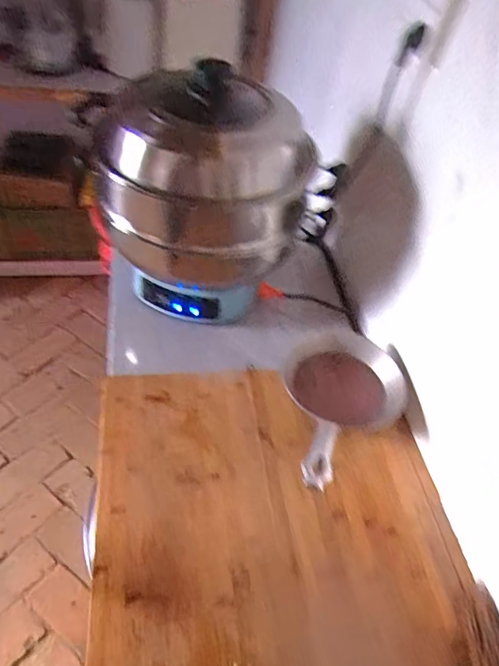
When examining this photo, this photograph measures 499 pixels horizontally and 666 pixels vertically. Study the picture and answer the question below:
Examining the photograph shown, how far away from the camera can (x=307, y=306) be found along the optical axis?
0.99 metres

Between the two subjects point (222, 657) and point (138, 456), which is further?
point (138, 456)

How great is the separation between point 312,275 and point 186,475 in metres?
0.44

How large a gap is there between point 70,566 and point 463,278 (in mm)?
1231

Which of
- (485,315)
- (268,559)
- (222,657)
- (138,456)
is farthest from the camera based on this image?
(485,315)

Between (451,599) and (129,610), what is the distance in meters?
0.41

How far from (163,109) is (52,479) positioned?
1.19 meters

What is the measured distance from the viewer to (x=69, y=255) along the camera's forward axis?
207.0 centimetres

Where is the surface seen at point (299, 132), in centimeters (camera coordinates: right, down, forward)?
(7.9, -31.5, 76.3)

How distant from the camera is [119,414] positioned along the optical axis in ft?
2.54

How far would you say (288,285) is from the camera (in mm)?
927

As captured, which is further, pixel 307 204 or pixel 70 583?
pixel 70 583

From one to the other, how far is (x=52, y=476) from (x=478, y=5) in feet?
5.00

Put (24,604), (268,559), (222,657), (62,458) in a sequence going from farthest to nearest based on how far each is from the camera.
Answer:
1. (62,458)
2. (24,604)
3. (268,559)
4. (222,657)

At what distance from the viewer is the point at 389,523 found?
0.69 metres

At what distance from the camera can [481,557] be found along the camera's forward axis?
2.184 ft

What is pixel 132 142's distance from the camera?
2.391 ft

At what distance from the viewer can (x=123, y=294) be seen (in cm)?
97.6

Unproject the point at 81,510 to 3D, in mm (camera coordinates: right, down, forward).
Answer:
(-505, 533, 1459)

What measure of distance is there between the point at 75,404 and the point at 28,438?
0.19m

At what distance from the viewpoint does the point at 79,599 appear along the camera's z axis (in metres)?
1.28

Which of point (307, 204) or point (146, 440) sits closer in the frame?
point (146, 440)

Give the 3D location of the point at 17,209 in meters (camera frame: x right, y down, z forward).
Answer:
(-0.938, -0.498, 1.959)
